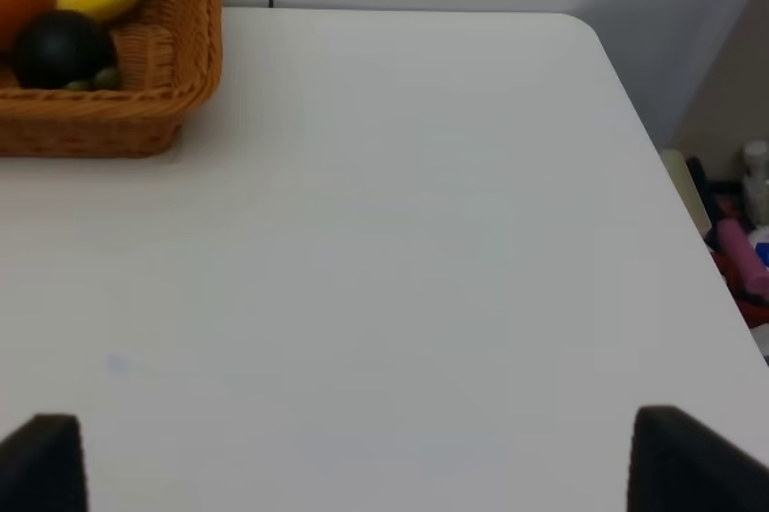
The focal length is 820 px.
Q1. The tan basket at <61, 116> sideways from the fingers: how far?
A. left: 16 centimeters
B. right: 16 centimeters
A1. A

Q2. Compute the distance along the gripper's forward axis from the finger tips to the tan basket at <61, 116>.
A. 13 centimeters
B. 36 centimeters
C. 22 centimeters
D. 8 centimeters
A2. B

